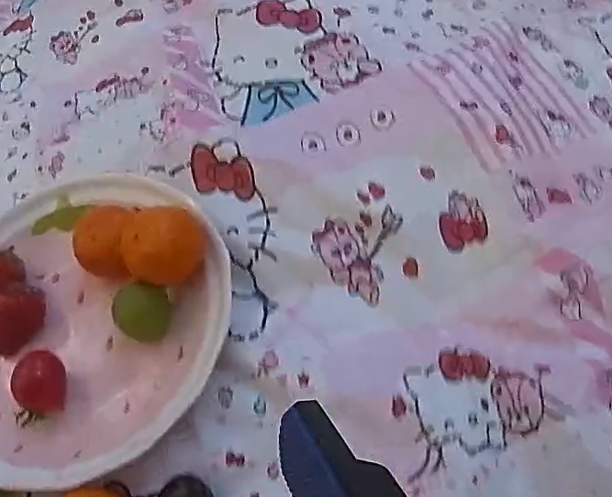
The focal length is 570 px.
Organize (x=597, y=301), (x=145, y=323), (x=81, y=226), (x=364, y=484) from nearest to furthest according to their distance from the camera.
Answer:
(x=364, y=484) < (x=597, y=301) < (x=145, y=323) < (x=81, y=226)

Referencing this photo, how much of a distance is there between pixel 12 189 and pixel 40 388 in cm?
17.0

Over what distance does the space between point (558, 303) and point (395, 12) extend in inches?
9.18

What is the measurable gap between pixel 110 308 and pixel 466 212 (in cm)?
20.5

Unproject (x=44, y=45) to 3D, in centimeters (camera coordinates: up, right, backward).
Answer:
(19.8, -23.6, -47.0)

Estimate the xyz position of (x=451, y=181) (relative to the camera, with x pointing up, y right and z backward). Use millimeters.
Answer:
(35, 79, -294)

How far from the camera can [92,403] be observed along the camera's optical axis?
0.913ft

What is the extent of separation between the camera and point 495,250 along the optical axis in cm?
27.0

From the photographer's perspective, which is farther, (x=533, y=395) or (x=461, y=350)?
(x=461, y=350)

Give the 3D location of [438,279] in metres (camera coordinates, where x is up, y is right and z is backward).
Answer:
(-0.014, 0.066, -0.276)

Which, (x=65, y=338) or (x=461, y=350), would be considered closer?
(x=461, y=350)

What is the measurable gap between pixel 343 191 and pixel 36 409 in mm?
202

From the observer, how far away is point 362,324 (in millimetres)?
273

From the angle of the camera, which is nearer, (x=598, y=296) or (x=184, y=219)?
(x=598, y=296)

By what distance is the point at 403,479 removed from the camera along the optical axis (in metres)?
0.215

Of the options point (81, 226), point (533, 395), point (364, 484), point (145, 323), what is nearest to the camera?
point (364, 484)

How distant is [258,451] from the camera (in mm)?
247

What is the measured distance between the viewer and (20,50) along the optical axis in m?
0.471

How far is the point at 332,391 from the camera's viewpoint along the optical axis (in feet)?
0.788

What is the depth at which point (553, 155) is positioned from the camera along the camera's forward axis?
0.285 meters

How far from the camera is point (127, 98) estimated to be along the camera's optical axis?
0.394m

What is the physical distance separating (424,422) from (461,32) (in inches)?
9.84

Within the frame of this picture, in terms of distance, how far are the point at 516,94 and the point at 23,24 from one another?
47.0 cm
